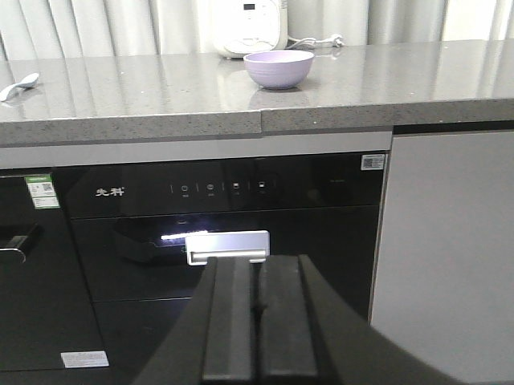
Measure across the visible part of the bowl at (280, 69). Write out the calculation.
Real size ~ 11.7 cm
Edge pixels: (247, 71), (310, 68)
Apparent size = sqrt((310 - 247)**2 + (71 - 68)**2) = 63 px
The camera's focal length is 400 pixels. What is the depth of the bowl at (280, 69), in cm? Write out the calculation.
Distance from the camera = focal length * real size / apparent size = 400 * 11.7 / 63 = 74.3 cm
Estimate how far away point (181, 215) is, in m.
0.760
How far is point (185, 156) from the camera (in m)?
0.707
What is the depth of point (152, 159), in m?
0.708
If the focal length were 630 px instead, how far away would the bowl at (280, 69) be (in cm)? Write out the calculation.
Distance from the camera = focal length * real size / apparent size = 630 * 11.7 / 63 = 117.0 cm
